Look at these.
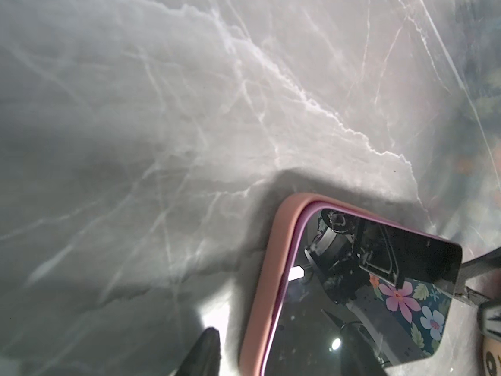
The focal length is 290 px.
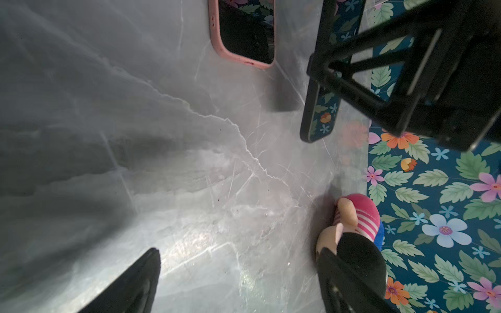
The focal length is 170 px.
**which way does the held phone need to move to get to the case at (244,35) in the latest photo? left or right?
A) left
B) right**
A

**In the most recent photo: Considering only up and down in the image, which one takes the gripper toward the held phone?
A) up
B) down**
A

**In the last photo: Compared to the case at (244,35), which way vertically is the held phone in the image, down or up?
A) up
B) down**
B

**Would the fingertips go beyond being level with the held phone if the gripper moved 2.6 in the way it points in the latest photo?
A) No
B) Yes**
A

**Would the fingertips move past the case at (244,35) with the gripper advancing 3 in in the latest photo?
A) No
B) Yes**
A

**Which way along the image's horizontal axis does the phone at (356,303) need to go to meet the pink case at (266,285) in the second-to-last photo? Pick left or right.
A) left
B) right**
A

